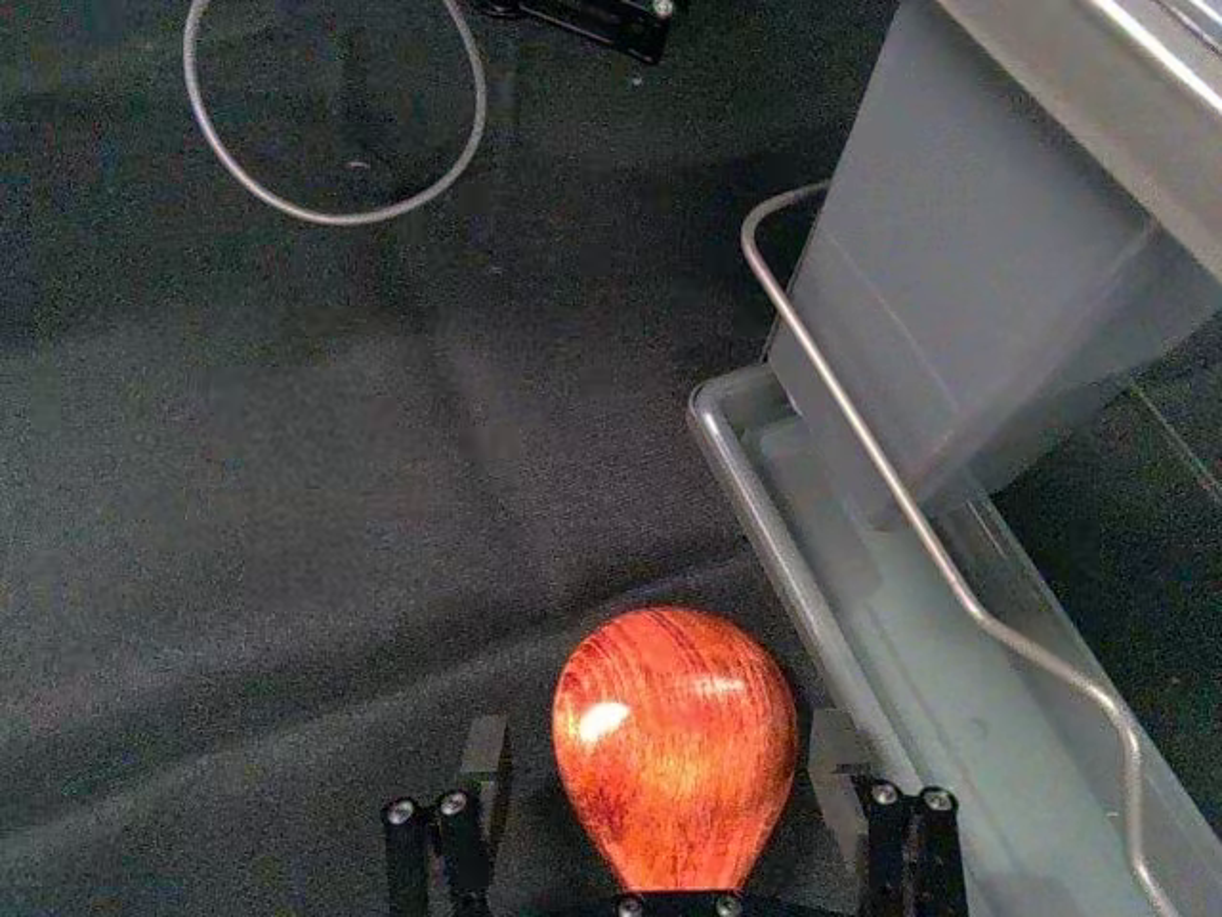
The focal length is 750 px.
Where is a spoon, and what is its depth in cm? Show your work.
Location: (663, 763)
Endpoints: (556, 761), (797, 761)
Apparent span = 797 - 556 = 241 px
Physical span ~ 5.9 cm
Depth = focal length * physical span / apparent span = 750 * 5.9 / 241 = 18.4 cm
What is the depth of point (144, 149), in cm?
29.1
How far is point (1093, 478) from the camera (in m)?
0.237
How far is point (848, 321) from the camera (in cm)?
16.1
